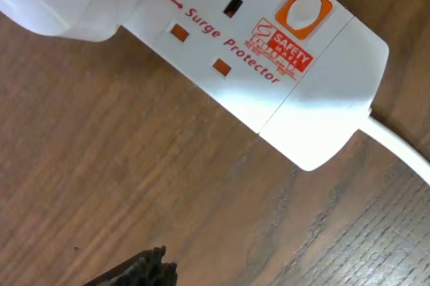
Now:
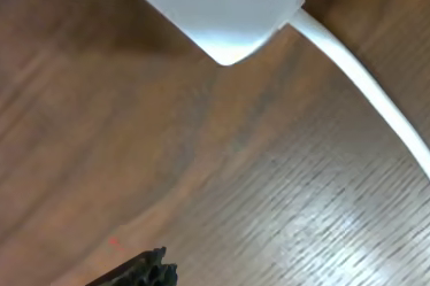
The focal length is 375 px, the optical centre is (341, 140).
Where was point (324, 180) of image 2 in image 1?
[395, 261]
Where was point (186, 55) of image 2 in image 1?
[272, 158]
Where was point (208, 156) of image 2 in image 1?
[291, 243]
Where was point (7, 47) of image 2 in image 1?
[135, 162]
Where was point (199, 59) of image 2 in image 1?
[283, 161]
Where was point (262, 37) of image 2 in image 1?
[339, 145]
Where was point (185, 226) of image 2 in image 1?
out of view
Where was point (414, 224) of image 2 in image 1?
out of view
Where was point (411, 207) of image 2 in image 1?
out of view
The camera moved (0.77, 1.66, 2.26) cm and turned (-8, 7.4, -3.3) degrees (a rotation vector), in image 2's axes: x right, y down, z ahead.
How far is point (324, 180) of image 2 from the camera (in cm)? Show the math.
In image 1: (395, 261)
Lens distortion: small
Corrected for the turn = (395, 261) rotated by (8, -7.4, 3.3) degrees = (340, 206)
Shift in y = 206 − 180 = 26 px
Pixels from centre = 206 − 140 = 66 px
Depth = (focal length × move down − pixels from centre × move ahead) ÷ shift = (375 × 1.66 − 66 × 2.26) ÷ 26 = (622.5 − 149.16) ÷ 26 = 473.34 ÷ 26 = 18.2 cm
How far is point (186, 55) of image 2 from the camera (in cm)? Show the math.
In image 1: (272, 158)
Lens distortion: small
Corrected for the turn = (272, 158) rotated by (8, -7.4, 3.3) degrees = (221, 100)
Shift in y = 100 − 55 = 45 px
Pixels from centre = 100 − 140 = -40 px
Depth = (focal length × move down − pixels from centre × move ahead) ÷ shift = (375 × 1.66 − (-40) × 2.26) ÷ 45 = (622.5 − (-90.4)) ÷ 45 = 712.9 ÷ 45 = 15.8 cm
